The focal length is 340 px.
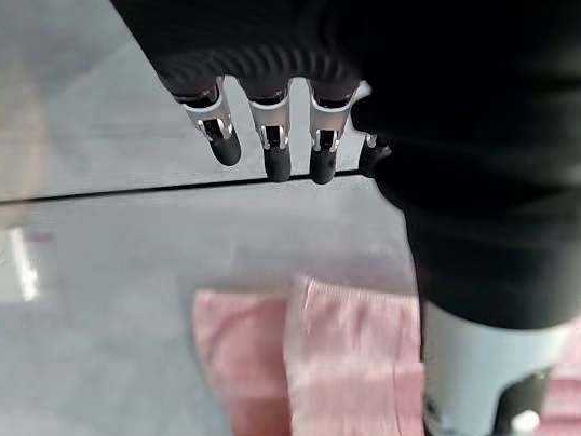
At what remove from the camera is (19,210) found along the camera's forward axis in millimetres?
361

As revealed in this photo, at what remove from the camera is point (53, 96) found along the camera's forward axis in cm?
33.7

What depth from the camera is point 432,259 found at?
7.2 cm

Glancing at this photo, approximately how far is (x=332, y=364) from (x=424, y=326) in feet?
0.738

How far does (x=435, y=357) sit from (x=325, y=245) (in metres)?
0.239

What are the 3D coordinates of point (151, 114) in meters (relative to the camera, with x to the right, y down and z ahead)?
(-0.129, -0.096, 0.327)

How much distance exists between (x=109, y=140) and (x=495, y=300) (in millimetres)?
357

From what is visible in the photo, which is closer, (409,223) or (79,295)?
(409,223)

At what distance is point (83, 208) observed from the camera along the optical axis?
0.351 meters

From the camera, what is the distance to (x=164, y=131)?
32.8cm

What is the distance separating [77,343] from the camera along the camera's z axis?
37.5 cm

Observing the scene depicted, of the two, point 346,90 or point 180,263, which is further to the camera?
point 180,263

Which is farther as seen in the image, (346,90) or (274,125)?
(274,125)

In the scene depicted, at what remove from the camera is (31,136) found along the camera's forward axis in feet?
1.136

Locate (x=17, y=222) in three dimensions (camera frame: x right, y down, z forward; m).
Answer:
(-0.280, 0.005, 0.364)

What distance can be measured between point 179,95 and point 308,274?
0.782ft

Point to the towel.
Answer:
(321, 381)

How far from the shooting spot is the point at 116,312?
0.363m
